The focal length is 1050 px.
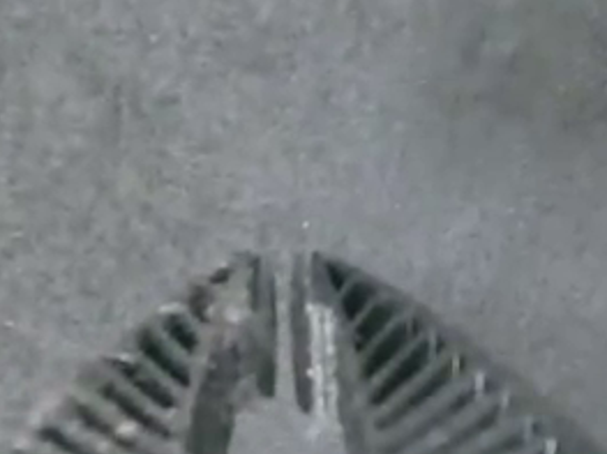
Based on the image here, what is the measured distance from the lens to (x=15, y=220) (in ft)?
0.527

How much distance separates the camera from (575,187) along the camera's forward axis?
0.520 feet

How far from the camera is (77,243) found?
162 millimetres

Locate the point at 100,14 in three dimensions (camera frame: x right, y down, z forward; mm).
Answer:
(-29, -30, 148)

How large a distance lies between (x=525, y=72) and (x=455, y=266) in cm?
3.2

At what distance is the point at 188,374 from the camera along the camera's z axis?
0.109 m

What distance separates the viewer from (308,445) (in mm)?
175

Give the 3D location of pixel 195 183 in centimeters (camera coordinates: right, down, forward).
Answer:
(-1.6, -0.7, 15.8)

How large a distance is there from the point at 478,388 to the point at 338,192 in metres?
0.059

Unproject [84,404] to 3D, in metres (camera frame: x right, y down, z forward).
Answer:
(-0.021, 0.017, 0.102)

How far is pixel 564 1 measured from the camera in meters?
0.147

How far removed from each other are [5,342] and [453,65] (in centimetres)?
8.2

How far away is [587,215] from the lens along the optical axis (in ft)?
0.526

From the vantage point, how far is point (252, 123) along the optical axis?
15.5cm

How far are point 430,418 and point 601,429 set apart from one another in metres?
0.083

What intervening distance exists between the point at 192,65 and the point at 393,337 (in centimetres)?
5.7

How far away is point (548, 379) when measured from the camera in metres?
0.171
